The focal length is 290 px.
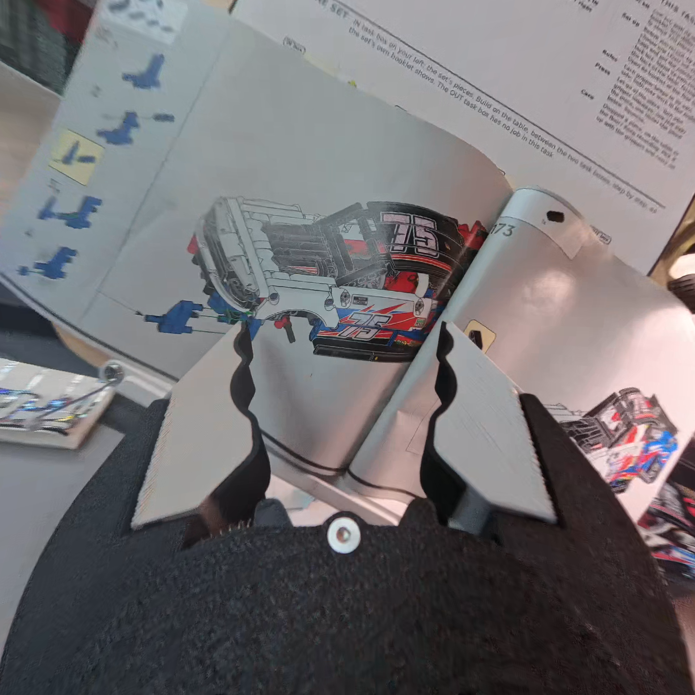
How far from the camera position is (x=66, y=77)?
335.0 centimetres

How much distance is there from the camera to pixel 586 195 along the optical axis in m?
0.170

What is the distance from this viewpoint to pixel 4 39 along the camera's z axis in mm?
3238

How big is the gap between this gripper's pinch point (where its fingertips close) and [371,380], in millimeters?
36

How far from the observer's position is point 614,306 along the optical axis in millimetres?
170

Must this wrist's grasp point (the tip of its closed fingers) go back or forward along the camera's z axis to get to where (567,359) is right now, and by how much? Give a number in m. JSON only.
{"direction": "forward", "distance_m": 0.020}

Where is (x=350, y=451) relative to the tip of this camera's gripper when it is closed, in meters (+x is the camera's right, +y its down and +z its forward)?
(0.002, 0.075, 0.017)

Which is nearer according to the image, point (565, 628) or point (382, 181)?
point (565, 628)

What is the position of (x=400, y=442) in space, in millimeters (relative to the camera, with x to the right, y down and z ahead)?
(30, 54, 166)

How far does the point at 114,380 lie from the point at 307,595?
17.0 centimetres

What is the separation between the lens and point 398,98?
6.52 inches

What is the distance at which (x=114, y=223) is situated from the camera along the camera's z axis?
0.532 feet

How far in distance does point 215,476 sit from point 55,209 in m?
0.202

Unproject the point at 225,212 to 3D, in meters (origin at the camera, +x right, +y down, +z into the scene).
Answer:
(-0.067, -0.074, 0.160)

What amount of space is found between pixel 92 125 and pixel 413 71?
185 millimetres

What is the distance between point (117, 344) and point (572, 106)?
0.293 meters

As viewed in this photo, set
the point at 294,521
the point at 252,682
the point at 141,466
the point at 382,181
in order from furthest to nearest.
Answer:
the point at 294,521 > the point at 382,181 > the point at 141,466 > the point at 252,682

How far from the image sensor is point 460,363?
10.1 cm

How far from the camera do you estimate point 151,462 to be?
6.8cm

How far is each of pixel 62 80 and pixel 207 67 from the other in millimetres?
5392

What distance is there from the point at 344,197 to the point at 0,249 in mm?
209

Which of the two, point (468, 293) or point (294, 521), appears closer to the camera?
point (468, 293)

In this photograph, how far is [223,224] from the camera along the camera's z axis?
6.31 inches

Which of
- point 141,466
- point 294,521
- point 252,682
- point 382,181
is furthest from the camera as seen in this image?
point 294,521

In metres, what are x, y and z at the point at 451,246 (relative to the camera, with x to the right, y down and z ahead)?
(0.056, -0.055, 0.158)

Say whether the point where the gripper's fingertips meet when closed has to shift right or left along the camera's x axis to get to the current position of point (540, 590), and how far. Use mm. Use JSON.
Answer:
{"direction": "right", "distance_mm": 30}

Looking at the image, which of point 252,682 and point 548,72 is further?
point 548,72
